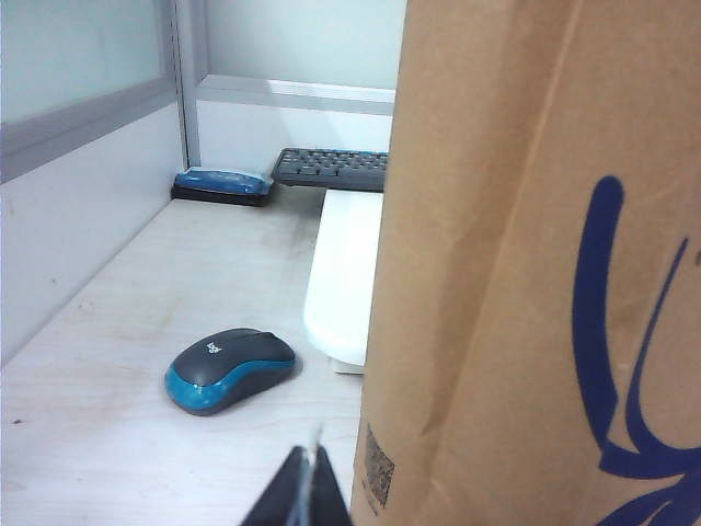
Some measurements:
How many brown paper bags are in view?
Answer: Just one
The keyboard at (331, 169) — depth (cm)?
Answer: Approximately 63.8 cm
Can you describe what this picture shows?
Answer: A pale desk with low partitions around it holds a black and blue computer mouse, a dark keyboard resting on something white, a blue and black object in the corner, and a large brown paper bag with dark blue markings on the right.
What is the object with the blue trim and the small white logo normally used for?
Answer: Moving a computer's cursor
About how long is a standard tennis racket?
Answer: About 69 centimetres (27 inches)
